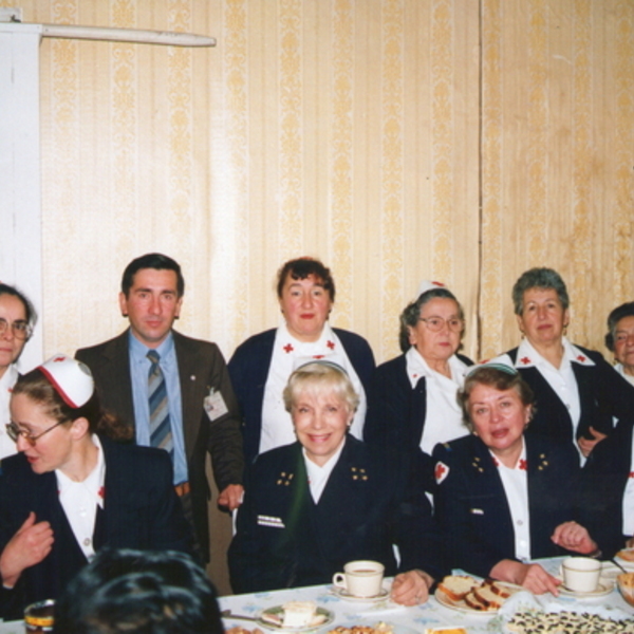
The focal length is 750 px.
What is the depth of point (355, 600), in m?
1.911
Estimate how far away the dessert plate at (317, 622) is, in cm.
178.2
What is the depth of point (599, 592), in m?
1.933
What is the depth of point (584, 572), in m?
1.934
